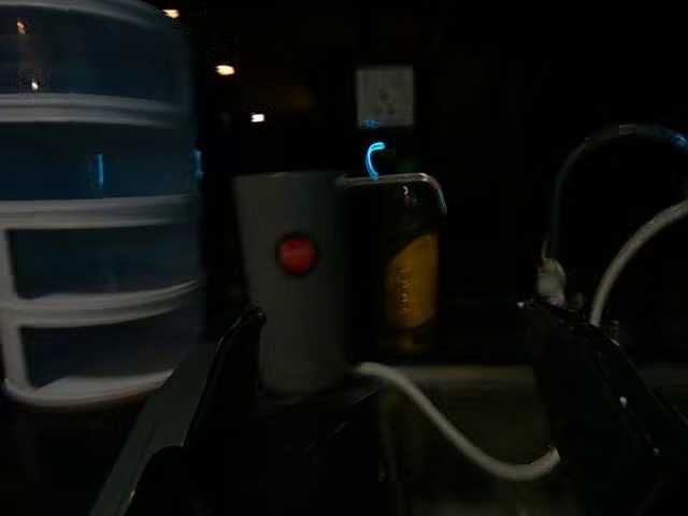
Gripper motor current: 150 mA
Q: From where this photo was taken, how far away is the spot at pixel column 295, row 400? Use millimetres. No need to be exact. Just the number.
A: 472
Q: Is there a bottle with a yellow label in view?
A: Yes, there is.
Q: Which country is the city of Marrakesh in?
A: Marrakesh is in Morocco.
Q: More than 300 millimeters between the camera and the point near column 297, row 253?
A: yes
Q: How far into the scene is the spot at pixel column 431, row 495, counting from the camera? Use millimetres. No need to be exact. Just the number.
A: 575
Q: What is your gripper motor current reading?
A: 150 mA
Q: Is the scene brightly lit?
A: No, it's very dark.
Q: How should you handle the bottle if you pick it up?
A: Grip it gently and keep it upright.
